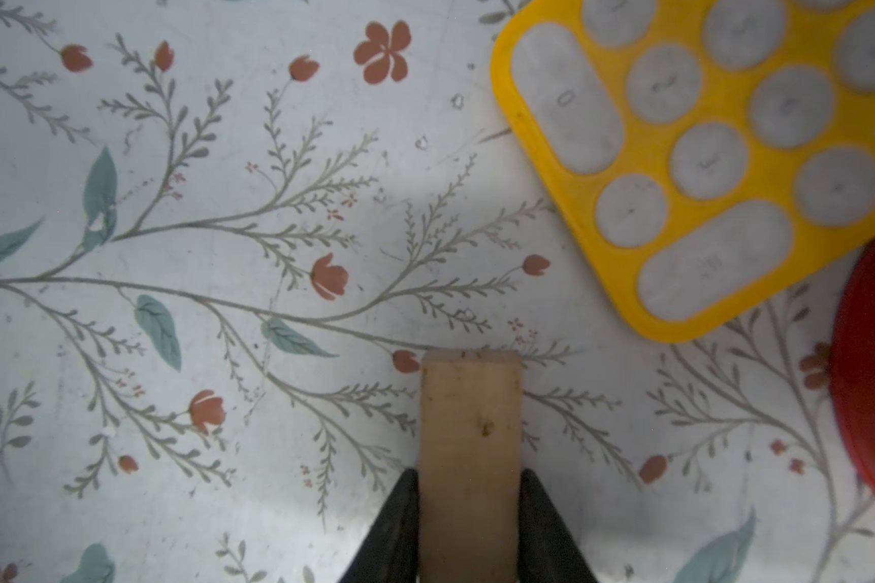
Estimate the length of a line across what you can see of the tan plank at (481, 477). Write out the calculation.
True size ≈ 2.4 cm
Edge pixels: (419, 477), (519, 478)
Size in the image = √((519 − 419)² + (478 − 477)²) = 100 px
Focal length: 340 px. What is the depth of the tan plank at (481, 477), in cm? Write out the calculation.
Depth = focal length × true size ÷ size in the image = 340 × 2.4 ÷ 100 = 8.2 cm
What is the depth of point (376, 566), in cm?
6.4
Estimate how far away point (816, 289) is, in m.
0.089
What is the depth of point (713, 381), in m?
0.092
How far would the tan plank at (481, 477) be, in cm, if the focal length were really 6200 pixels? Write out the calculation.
Depth = focal length × true size ÷ size in the image = 6200 × 2.4 ÷ 100 = 148.8 cm
